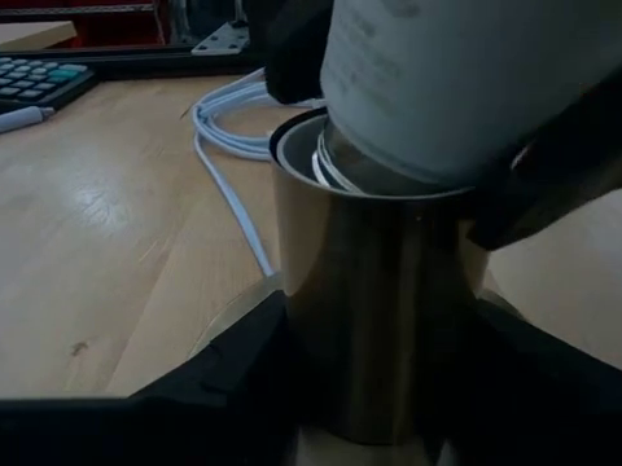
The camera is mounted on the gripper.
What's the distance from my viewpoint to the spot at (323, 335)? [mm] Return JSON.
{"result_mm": 75}
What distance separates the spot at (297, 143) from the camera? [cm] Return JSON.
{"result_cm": 7.0}
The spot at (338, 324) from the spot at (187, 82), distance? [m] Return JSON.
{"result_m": 0.420}
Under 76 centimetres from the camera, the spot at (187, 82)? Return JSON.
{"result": true}
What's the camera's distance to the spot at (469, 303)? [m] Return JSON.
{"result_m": 0.074}
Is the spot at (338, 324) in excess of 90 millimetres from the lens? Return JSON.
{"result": false}
